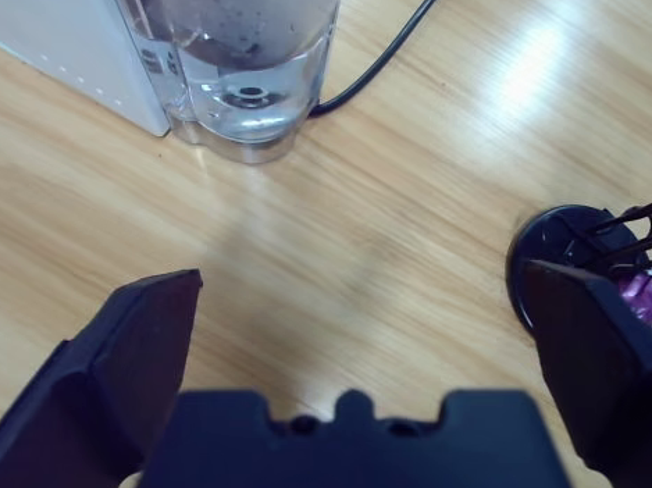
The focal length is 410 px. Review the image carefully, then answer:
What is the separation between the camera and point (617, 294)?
0.082m

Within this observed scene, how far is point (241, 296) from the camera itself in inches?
9.64

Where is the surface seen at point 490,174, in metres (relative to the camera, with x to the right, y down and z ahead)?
(0.116, -0.049, 0.292)

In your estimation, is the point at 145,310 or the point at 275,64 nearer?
the point at 145,310

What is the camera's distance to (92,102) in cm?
26.9

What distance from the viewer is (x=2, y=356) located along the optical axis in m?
0.220

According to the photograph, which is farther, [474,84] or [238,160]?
[474,84]

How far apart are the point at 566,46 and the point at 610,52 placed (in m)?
0.042

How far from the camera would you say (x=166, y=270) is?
24.5 cm

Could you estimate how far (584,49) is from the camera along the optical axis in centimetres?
33.7

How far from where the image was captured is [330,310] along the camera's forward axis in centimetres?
24.9

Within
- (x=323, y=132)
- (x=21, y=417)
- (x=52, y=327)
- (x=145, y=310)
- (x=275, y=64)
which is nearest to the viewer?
(x=21, y=417)

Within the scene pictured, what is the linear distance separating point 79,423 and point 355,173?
230 mm

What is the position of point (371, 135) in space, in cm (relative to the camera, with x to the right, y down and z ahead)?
(3.1, -7.3, 28.9)

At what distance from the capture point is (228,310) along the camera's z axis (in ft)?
0.792

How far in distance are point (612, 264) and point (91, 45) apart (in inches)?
11.72

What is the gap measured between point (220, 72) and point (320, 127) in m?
0.098

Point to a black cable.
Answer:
(403, 31)
